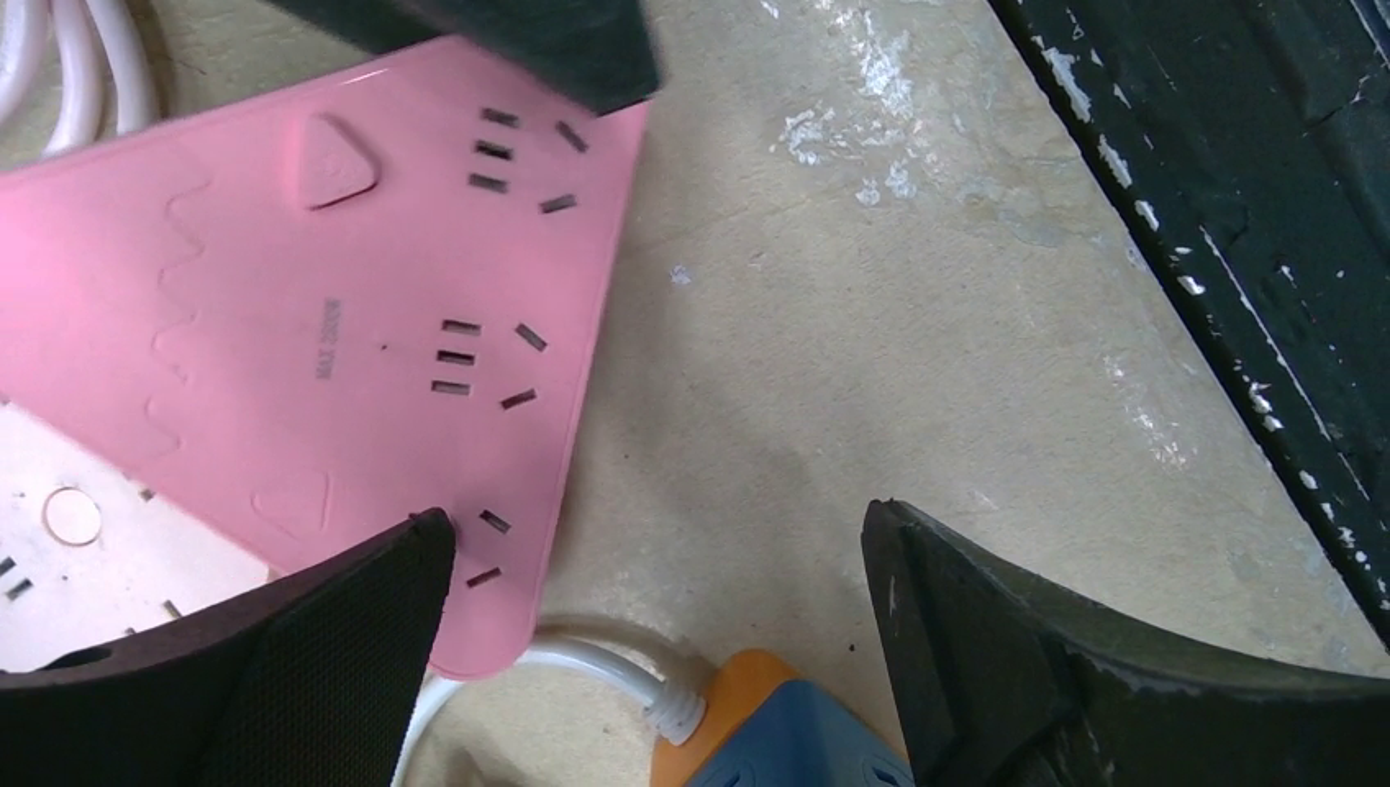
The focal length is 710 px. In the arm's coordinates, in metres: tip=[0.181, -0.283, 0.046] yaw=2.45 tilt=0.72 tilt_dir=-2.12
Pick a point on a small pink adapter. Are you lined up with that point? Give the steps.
Small pink adapter: at (305, 269)
Spot straight below the gripper: (691, 473)
Error right in the picture ≈ -0.064 m
Error up in the picture ≈ 0.049 m
Picture right, in the arm's axes = (cos(yaw), sin(yaw)) = (cos(2.45), sin(2.45)) = (-0.770, 0.638)
Picture up, in the arm's axes = (-sin(yaw), cos(yaw)) = (-0.638, -0.770)
Move = error right × picture right + error up × picture up = -0.064 × (-0.770, 0.638) + 0.049 × (-0.638, -0.770) = (0.018, -0.079) m
New position = tip + move = (0.181, -0.283) + (0.018, -0.079) = (0.199, -0.362) m
Distance to move = √(0.018² + (-0.079)²) = 0.081 m
Lined up (within 0.02 m)? 0.081 ≥ 0.02, so no
